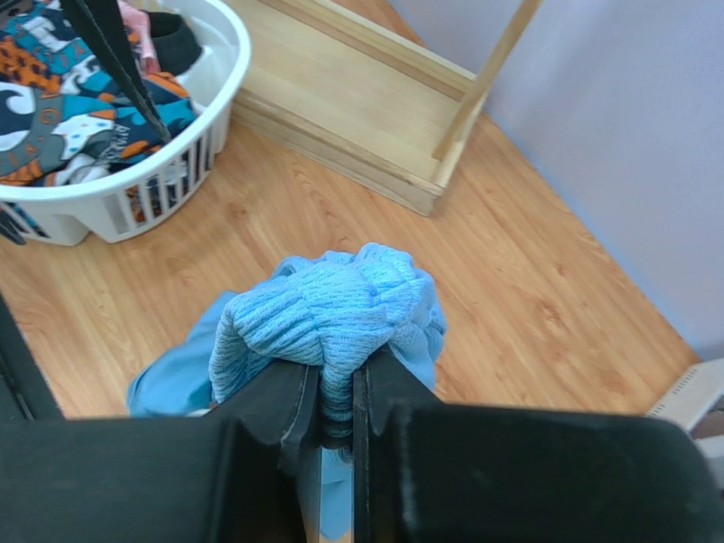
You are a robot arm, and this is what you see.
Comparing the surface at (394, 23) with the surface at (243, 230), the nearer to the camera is the surface at (243, 230).
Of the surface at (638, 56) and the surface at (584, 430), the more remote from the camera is the surface at (638, 56).
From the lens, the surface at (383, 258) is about 12.5 cm away.
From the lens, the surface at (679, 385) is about 65.4 cm away.
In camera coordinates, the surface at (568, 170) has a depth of 72.7 cm.
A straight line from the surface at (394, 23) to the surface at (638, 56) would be 39.5 cm long.
